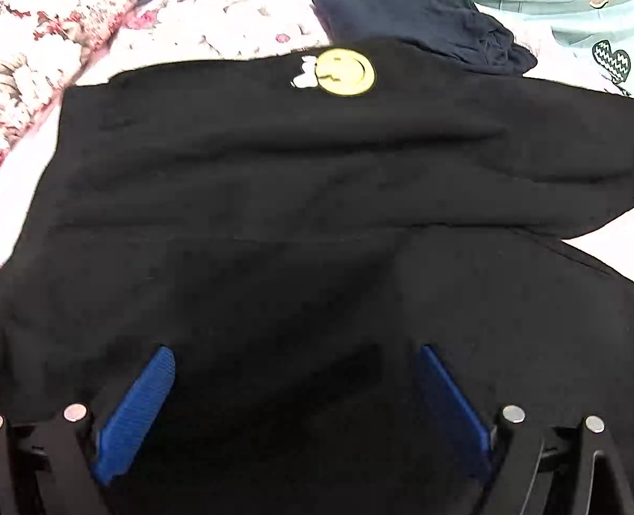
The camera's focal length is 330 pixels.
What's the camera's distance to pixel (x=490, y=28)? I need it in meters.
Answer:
roughly 0.238m
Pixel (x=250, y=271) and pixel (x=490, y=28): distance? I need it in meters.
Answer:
roughly 0.336m
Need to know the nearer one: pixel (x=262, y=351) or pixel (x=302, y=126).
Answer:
pixel (x=262, y=351)
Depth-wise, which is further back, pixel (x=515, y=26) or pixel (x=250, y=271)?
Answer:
pixel (x=515, y=26)
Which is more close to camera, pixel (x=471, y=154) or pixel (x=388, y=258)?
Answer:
pixel (x=388, y=258)
